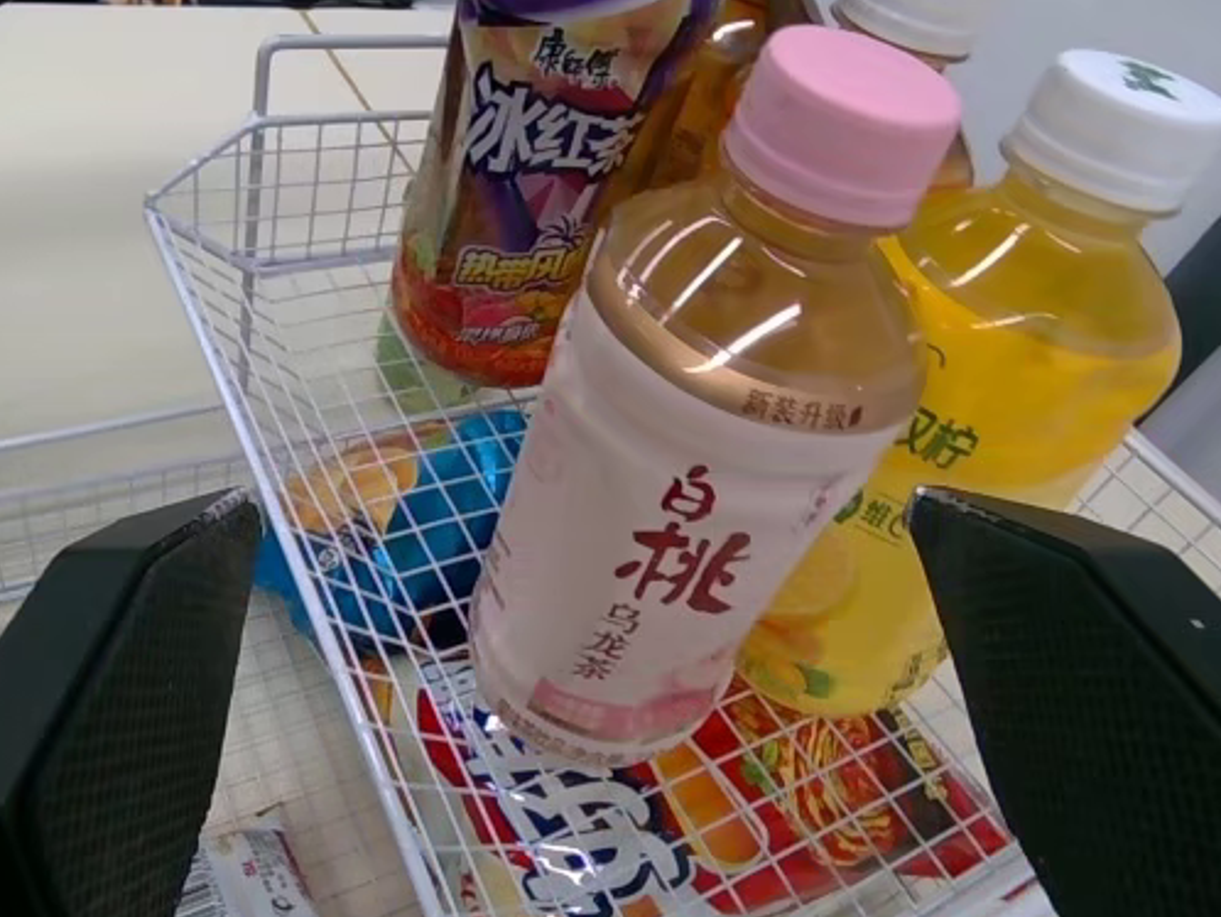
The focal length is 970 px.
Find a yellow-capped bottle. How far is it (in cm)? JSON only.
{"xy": [1030, 278], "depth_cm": 17.5}
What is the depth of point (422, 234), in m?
0.268
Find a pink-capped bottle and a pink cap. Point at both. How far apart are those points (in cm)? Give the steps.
Pink-capped bottle: at (736, 376), depth ≈ 14.5 cm
Pink cap: at (844, 123), depth ≈ 13.0 cm
Offset across the image ≈ 3.6 cm
Depth offset = 14.5 − 13.0 = 1.5 cm
Total distance = √(offset across the image² + depth offset²) = √(3.6² + 1.5²) = 3.9 cm
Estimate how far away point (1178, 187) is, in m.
0.165
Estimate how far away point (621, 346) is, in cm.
15.2
